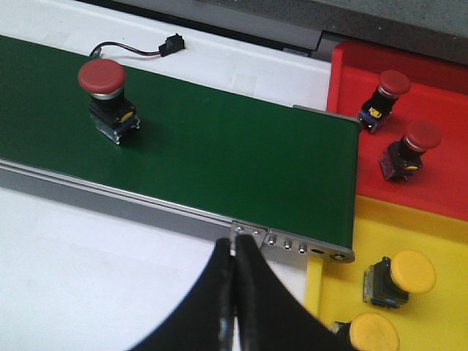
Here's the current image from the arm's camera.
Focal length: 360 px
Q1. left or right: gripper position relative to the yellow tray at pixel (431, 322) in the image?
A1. Left.

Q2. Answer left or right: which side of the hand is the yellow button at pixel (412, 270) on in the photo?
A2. Right.

